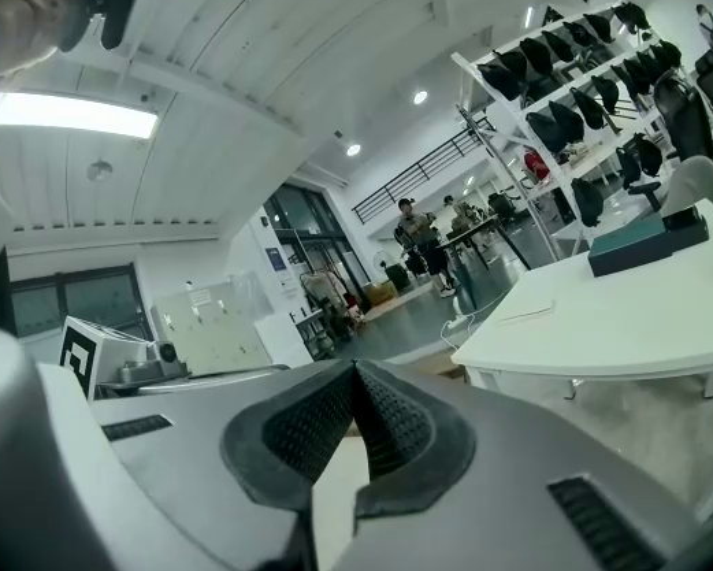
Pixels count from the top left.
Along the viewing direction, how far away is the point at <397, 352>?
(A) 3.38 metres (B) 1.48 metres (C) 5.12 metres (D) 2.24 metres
D

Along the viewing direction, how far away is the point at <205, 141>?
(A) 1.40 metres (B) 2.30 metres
A

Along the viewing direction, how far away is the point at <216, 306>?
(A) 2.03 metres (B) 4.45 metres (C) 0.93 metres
A

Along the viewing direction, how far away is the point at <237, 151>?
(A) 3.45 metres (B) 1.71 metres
B

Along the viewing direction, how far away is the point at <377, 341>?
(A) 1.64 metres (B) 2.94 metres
B

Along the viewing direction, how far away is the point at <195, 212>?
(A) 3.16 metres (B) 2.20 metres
B

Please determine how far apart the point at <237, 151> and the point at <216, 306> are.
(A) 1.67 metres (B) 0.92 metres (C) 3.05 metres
A

